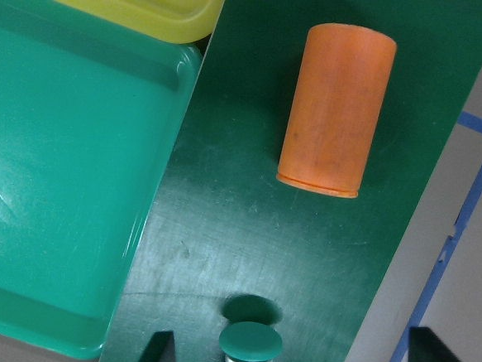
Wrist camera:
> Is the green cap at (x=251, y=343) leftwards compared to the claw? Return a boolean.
True
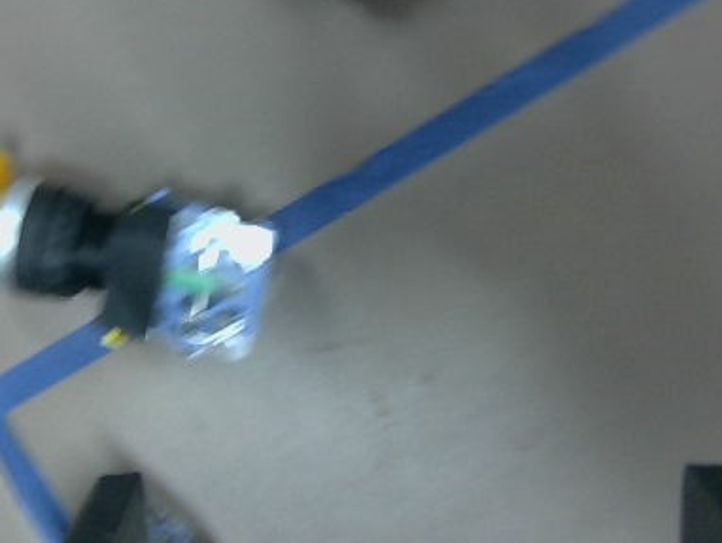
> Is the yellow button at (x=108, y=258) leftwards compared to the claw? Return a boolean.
True
